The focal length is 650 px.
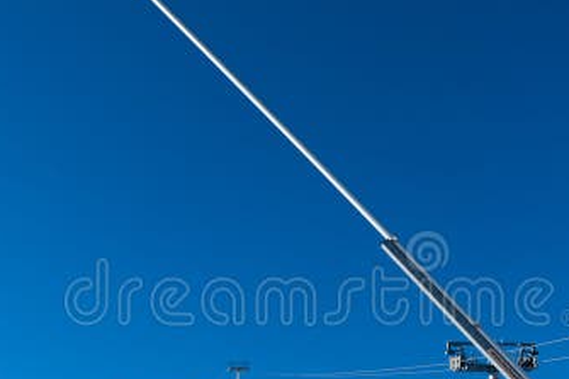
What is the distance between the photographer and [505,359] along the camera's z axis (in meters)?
3.72

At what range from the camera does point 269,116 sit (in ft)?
15.3

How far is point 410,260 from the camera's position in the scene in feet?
13.0

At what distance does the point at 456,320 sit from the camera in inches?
154
